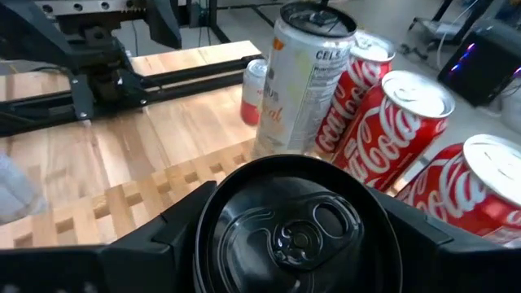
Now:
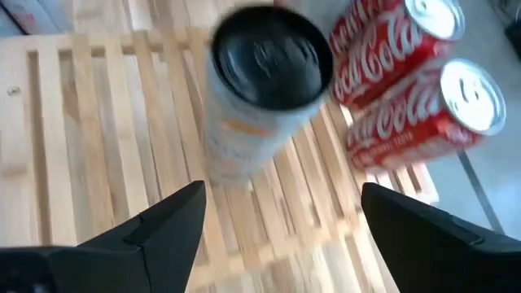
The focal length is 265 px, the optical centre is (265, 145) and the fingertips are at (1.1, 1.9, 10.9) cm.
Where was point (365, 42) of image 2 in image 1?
[359, 139]
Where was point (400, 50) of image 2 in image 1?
[402, 138]
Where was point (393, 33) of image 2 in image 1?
[388, 125]
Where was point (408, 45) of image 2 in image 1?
[408, 131]
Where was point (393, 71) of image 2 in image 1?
[400, 158]
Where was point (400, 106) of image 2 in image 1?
[432, 198]
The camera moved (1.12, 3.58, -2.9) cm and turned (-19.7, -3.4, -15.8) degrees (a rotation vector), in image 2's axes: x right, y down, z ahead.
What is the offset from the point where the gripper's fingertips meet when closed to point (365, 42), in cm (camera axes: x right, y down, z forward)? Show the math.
Same point in image 1: (359, 139)
Lens distortion: small
With the camera's turn undone = (359, 139) rotated by (19.7, 3.4, 15.8) degrees = (394, 75)
Parallax in y = 75 - 42 = 33 px
Pixels from centre = 75 - 145 = -70 px
Depth = (focal length · move down - pixels from centre · move ahead) / parallax = (265 · 3.58 - (-70) · (-2.9)) / 33 = (948.7 - 203) / 33 = 745.7 / 33 = 22.6 cm
Right of the camera = (x - centre x) · depth / focal length = (365 - 265) · 22.6 / 265 = 8.5 cm
Down from the camera = (y - centre y) · depth / focal length = (42 - 145) · 22.6 / 265 = -8.8 cm
From the fingertips = (right, down, depth) - fingertips = (8.5, -8.8, 22.6) - (1.1, 1.9, 10.9) = (7.4, -10.7, 11.7) cm
If I closed now, would that point be between the fingertips? no
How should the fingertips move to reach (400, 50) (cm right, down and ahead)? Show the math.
Same point in image 1: (402, 138)
Lens distortion: small
With the camera's turn undone = (402, 138) rotated by (19.7, 3.4, 15.8) degrees = (439, 86)
Parallax in x = 439 - 400 = 39 px
Pixels from centre = 439 - 265 = 174 px
Depth = (focal length · move right - pixels from centre · move ahead) / parallax = (265 · 1.12 - 174 · (-2.9)) / 39 = (296.8 - (-504.6)) / 39 = 801.4 / 39 = 20.5 cm
Right of the camera ≈ 10.5 cm
Down from the camera ≈ -7.5 cm
From the fingertips = (right, down, depth) - fingertips = (10.5, -7.5, 20.5) - (1.1, 1.9, 10.9) = (9.4, -9.4, 9.6) cm
If I closed now, would that point be between the fingertips? no
